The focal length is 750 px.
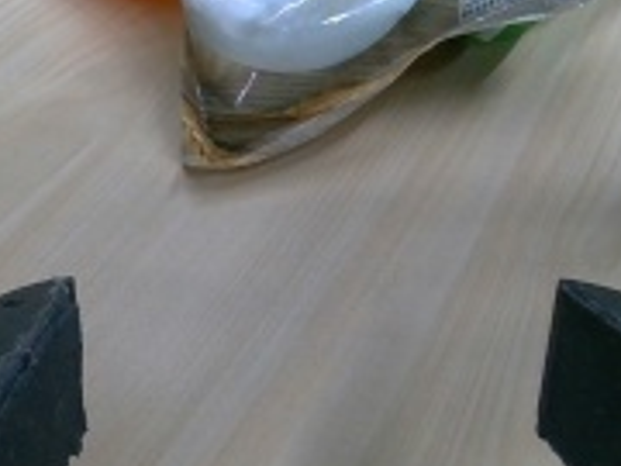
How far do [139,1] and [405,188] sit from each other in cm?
13.4

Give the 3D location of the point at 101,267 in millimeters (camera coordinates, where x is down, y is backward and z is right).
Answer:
(10, -210, -60)

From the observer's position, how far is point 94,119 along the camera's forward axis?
0.249 m

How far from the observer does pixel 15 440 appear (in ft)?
0.239

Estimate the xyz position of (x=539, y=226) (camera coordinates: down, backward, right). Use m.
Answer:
(-0.002, -0.236, 0.069)

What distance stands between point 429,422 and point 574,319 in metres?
0.097

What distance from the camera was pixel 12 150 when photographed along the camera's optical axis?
0.236 metres

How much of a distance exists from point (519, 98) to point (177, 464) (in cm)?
17.9

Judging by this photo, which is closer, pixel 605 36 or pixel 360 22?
pixel 360 22

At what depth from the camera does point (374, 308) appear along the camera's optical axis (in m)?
0.210

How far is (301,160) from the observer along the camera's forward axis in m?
0.245

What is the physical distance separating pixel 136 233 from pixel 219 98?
2.00 inches

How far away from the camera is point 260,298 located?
0.682 ft

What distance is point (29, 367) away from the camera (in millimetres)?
78

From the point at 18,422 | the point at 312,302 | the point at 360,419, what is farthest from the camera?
the point at 312,302

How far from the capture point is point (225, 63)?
0.236m

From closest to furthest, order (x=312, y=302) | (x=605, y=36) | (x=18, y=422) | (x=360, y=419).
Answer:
(x=18, y=422)
(x=360, y=419)
(x=312, y=302)
(x=605, y=36)

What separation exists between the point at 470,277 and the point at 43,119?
147 millimetres

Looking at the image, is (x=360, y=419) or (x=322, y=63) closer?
(x=360, y=419)

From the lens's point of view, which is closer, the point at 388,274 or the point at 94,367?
the point at 94,367

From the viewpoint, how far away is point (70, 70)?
0.264 meters

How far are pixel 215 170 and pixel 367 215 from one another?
5.0 centimetres

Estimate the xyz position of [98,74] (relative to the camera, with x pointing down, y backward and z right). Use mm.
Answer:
(-56, -264, -76)
